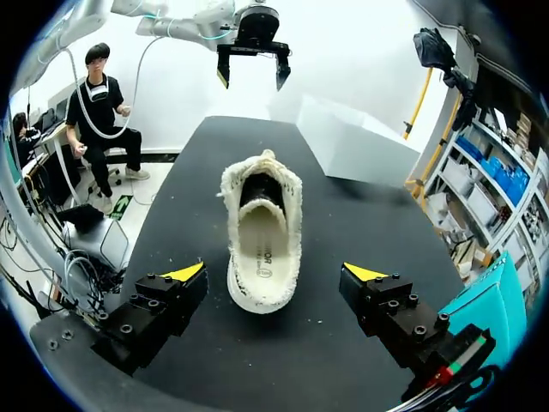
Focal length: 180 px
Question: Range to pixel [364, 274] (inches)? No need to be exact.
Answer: 3 inches

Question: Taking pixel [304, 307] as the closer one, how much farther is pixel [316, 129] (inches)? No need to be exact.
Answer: 12 inches

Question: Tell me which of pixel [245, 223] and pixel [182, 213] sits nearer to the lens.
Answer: pixel [245, 223]

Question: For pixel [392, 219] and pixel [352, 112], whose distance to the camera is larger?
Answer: pixel [352, 112]

